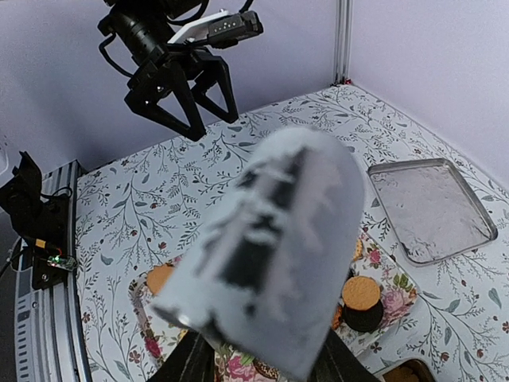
- If an object sitting exactly at the photo's centre swapped places with the golden cookie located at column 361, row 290, which way would that object move, right or left? Return JSON.
- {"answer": "right"}
- Suppose the picture is rotated 180 degrees. Which side of the gripper would the golden cookie then be on, right or left? Return JSON.
- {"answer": "left"}
